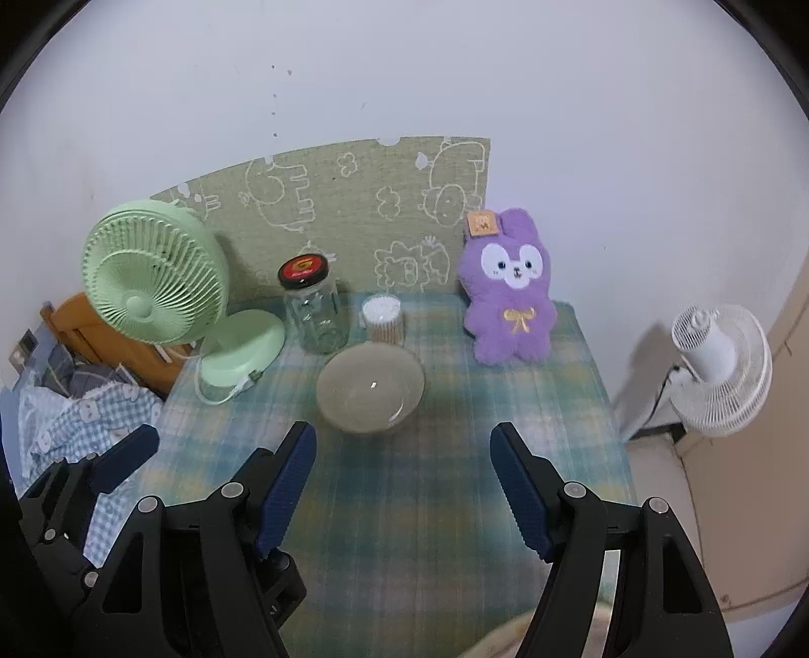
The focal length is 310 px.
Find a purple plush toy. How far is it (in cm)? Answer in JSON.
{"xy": [504, 273], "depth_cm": 39.1}
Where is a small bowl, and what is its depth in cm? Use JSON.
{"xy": [369, 387], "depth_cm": 38.6}
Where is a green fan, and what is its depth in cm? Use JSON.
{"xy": [152, 265], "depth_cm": 23.8}
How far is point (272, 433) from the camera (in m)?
0.38
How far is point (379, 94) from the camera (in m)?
0.31
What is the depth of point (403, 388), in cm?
36.7
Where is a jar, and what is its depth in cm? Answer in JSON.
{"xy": [310, 293], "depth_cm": 39.1}
